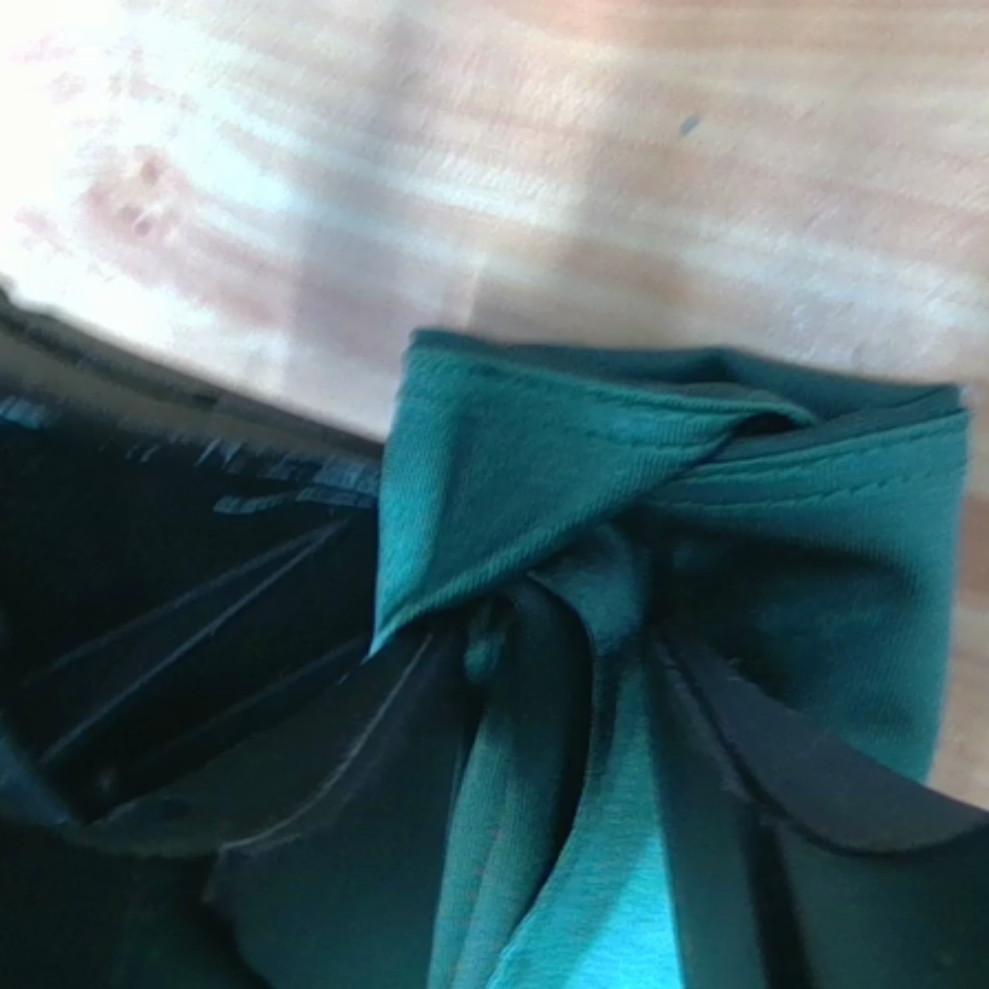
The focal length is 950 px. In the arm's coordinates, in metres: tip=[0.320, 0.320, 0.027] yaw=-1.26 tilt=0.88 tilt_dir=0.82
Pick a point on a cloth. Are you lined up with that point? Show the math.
Cloth: at (711, 491)
Going straight down, the gripper lands at: (555, 635)
Gap right in the picture: about 0.028 m
Gap up in the picture: about 0.025 m
Picture right, in the arm's axes = (cos(yaw), sin(yaw)) = (cos(-1.26), sin(-1.26)) = (0.306, -0.952)
Picture up, in the arm's axes = (-sin(yaw), cos(yaw)) = (0.952, 0.306)
Move = gap right * picture right + gap up * picture up = 0.028 * (0.306, -0.952) + 0.025 * (0.952, 0.306) = (0.032, -0.019) m
New position = tip + move = (0.320, 0.320) + (0.032, -0.019) = (0.352, 0.301) m
Length of the move = sqrt(0.032^2 + (-0.019)^2) = 0.037 m
Lined up (within 0.02 m)? 0.037 >= 0.02, so no
